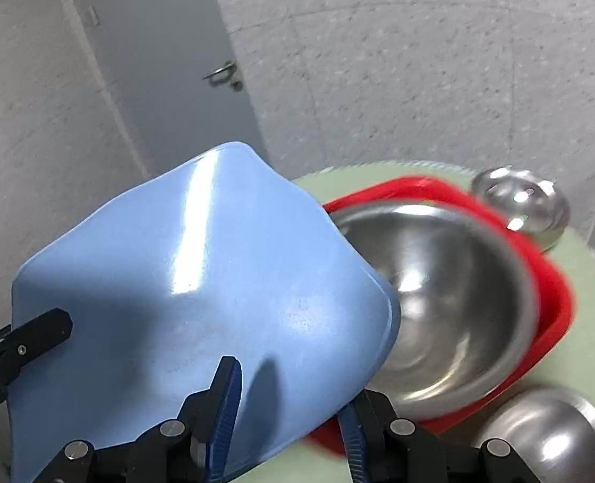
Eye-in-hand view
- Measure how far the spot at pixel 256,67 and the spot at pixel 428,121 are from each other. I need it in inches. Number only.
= 21.8
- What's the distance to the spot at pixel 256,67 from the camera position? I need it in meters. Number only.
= 0.961
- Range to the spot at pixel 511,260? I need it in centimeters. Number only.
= 20.2
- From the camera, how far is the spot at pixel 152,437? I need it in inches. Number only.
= 2.7
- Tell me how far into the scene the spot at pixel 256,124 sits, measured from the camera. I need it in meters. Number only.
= 1.189
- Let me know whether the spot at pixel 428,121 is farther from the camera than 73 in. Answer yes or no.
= no
